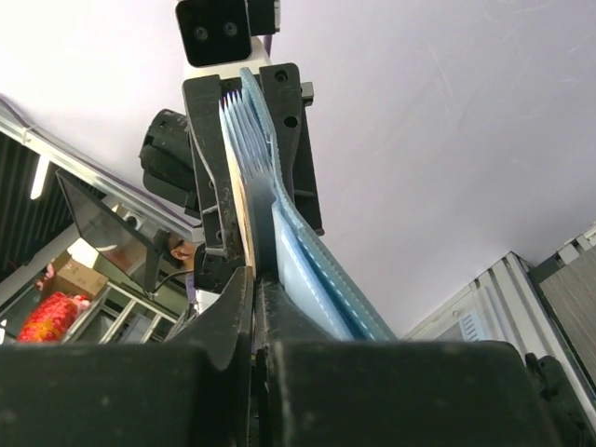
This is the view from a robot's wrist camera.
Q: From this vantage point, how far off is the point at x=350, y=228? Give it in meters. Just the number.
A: 0.719
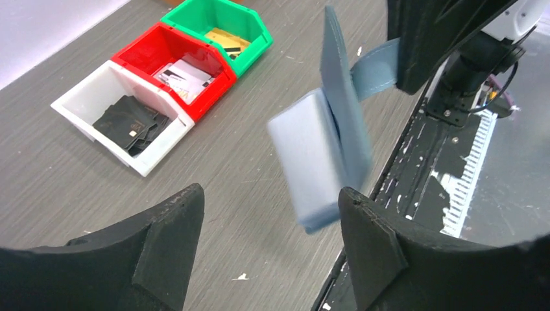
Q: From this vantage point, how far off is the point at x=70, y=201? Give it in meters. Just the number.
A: 0.439
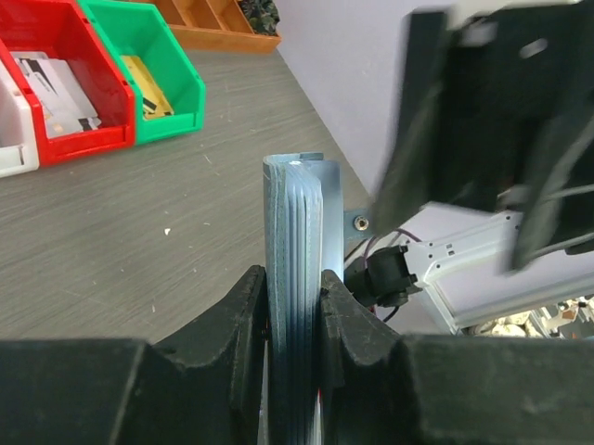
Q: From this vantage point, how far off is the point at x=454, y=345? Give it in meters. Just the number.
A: 0.034
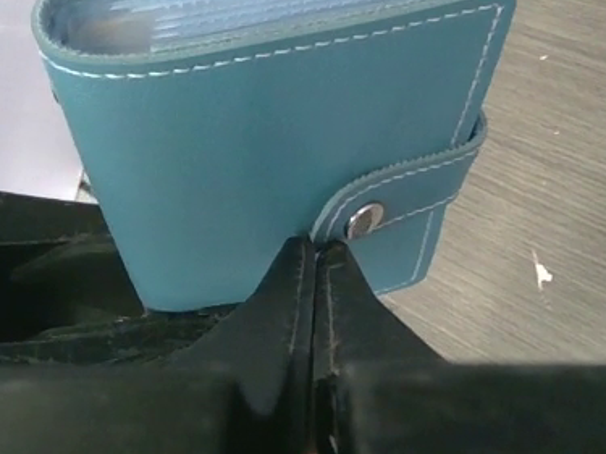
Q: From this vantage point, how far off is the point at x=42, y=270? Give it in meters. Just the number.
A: 0.172
